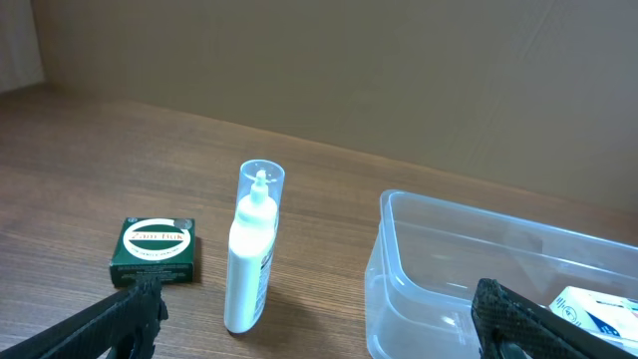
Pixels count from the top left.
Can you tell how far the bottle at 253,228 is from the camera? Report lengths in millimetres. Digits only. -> 212
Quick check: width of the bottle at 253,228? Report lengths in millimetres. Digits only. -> 29
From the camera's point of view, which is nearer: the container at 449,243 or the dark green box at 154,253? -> dark green box
